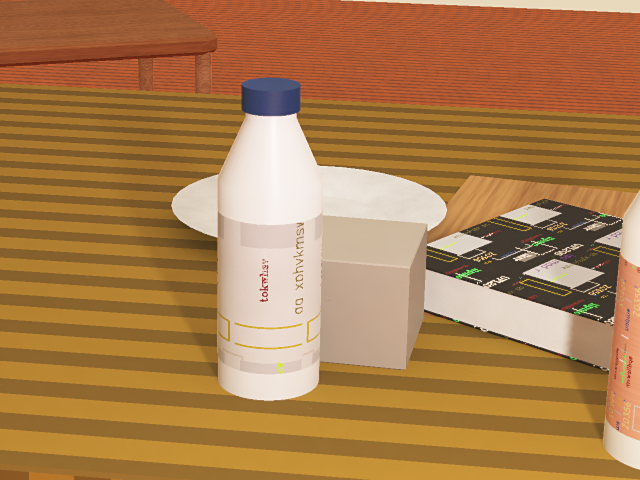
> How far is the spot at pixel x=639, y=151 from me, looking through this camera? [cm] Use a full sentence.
The z-distance from the camera to the spot at pixel x=639, y=151 is 126.2cm.
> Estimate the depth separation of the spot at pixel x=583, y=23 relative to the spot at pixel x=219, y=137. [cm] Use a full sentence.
Relative to the camera, the spot at pixel x=583, y=23 is deeper than the spot at pixel x=219, y=137 by 379.8cm.
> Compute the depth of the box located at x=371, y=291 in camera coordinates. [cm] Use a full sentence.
The box located at x=371, y=291 appears at a camera distance of 81.3cm.
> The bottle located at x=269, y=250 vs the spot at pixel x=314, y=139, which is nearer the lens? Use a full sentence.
Between the spot at pixel x=314, y=139 and the bottle located at x=269, y=250, the nearer to the camera turns out to be the bottle located at x=269, y=250.
